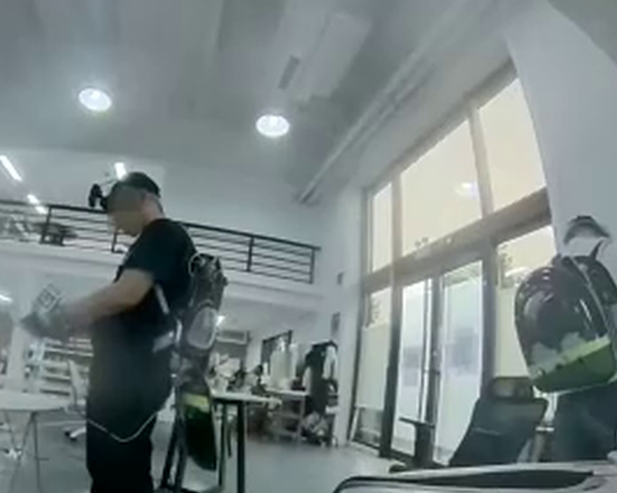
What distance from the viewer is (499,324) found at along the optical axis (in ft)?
10.866

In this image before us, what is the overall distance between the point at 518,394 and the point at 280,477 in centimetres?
198.8

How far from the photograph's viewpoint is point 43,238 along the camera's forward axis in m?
5.371

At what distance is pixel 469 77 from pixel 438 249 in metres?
2.096

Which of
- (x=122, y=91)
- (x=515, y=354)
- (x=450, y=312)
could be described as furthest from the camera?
(x=122, y=91)

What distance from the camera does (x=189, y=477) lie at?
7.220 feet

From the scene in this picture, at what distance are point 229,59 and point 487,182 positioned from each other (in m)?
3.909

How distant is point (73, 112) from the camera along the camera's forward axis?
18.380 feet

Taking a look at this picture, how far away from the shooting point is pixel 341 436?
4886mm

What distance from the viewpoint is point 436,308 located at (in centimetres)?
416.9

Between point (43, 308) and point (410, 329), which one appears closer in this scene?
point (43, 308)

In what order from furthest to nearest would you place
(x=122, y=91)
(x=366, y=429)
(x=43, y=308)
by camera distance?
(x=122, y=91) → (x=366, y=429) → (x=43, y=308)

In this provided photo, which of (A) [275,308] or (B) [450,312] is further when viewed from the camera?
(A) [275,308]

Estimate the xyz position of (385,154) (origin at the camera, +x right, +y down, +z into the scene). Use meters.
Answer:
(1.211, -1.457, 5.820)

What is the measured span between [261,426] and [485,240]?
379.2 cm

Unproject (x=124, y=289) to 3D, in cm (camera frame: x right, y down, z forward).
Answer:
(-57.7, 11.6, 101.6)

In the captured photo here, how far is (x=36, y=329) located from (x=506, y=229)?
151.20 inches

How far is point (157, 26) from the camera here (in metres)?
4.725

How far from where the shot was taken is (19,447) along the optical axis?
1.951 m

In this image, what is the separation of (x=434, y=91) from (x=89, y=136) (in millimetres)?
5761

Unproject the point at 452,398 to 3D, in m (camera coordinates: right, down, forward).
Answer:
(1.597, 1.526, 3.498)

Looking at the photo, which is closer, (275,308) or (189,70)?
(189,70)

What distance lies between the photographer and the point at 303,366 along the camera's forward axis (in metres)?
5.701
